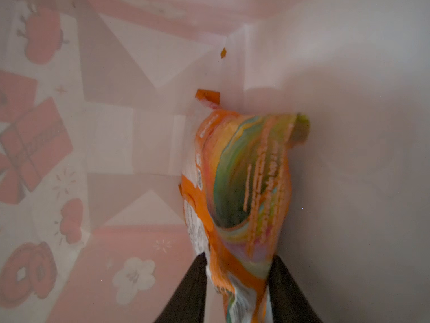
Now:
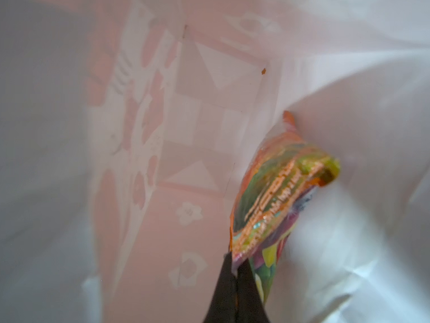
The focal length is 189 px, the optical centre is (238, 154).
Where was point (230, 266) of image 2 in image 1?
on the gripper
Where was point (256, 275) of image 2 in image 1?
moved
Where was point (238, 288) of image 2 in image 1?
on the gripper
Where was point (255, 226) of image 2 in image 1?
moved
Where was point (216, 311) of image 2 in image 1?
on the gripper
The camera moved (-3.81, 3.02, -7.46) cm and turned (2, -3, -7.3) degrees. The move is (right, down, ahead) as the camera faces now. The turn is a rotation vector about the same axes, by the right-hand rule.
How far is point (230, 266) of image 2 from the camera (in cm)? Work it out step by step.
Same point in image 1: it moves with the camera, so can't triangulate
Estimated depth ≈ 8.1 cm
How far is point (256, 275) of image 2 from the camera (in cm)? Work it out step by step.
Same point in image 1: it moved, so can't triangulate
Estimated depth ≈ 9.1 cm
